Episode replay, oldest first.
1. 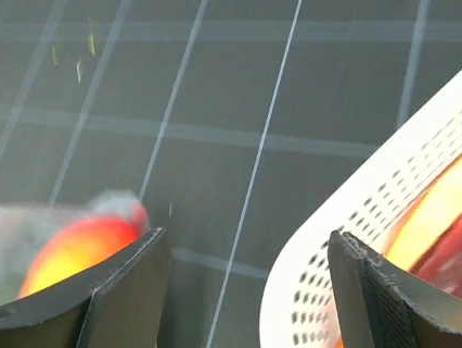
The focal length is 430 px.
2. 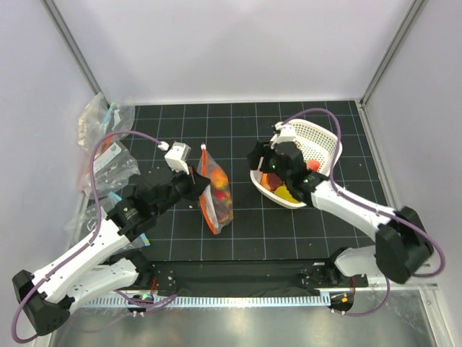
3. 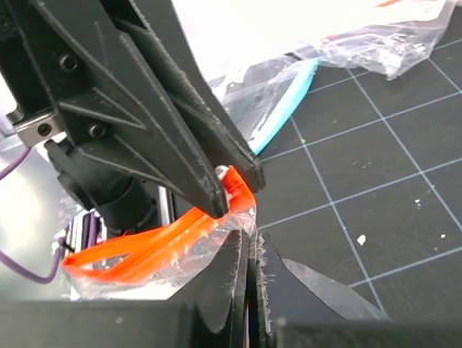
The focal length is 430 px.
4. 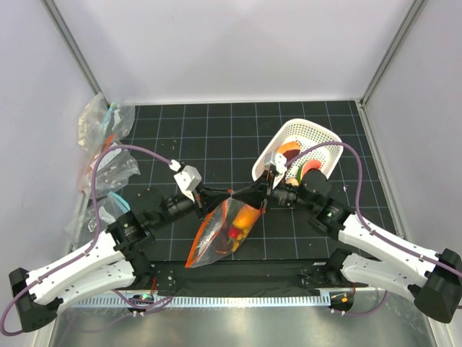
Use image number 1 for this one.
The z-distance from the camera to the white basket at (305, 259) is 0.229 meters.
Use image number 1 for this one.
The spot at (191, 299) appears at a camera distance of 0.340 meters.
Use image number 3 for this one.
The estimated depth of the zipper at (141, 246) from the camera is 0.172 meters.
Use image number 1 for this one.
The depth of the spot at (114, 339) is 0.090 meters.
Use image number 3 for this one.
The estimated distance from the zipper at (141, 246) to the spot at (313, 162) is 0.386 meters.
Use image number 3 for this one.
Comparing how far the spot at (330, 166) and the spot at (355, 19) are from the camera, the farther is the spot at (355, 19).
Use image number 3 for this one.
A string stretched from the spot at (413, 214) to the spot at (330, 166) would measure 0.118 meters.
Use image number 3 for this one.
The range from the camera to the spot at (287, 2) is 0.701 meters.
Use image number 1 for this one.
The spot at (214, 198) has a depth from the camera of 0.362 meters.
